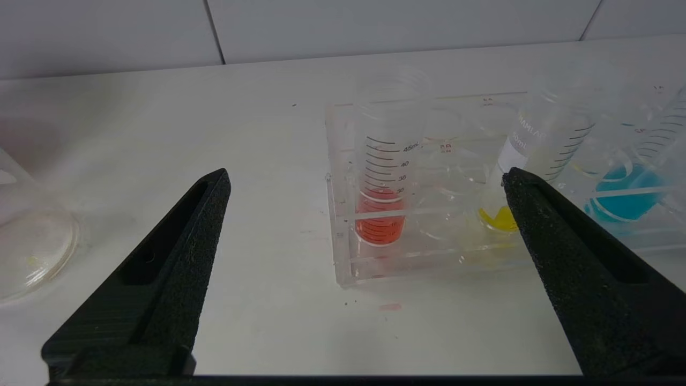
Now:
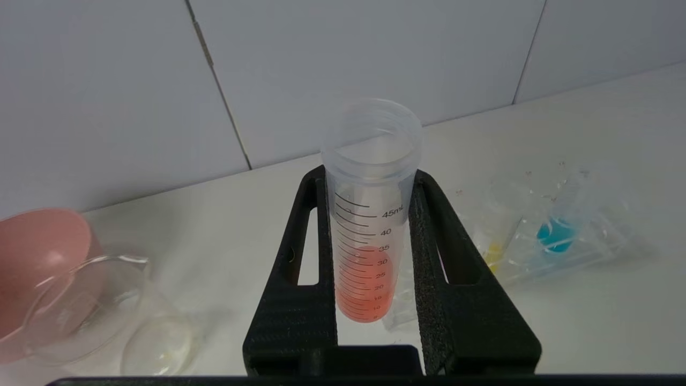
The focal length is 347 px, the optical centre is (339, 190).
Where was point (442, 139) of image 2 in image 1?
[476, 63]
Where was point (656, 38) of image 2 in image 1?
out of view
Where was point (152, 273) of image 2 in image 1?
[49, 159]
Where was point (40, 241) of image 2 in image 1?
out of view
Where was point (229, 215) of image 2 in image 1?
[176, 108]
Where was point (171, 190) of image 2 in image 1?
[116, 72]
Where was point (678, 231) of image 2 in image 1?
out of view
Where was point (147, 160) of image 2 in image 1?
[81, 18]
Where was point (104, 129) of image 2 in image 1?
out of view
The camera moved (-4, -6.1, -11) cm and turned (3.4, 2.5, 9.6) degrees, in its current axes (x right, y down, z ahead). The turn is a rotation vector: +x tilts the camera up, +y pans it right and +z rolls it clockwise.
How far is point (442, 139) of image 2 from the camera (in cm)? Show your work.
In image 1: (476, 63)
Lens distortion: small
With the camera's turn undone = (476, 63) rotated by (-3.4, -2.5, -9.6) degrees = (436, 69)
Parallax in y = 69 - 139 = -70 px
Pixels from centre = 69 - 190 = -121 px
Depth = (focal length × move down - pixels from centre × move ahead) / parallax = (347 × (-6.1) - (-121) × (-11)) / (-70) = (-2116.7 - 1331) / (-70) = -3447.7 / (-70) = 49.3 cm
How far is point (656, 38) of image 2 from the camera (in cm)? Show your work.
In image 1: out of view, so can't triangulate
Estimated depth ≈ 50.4 cm
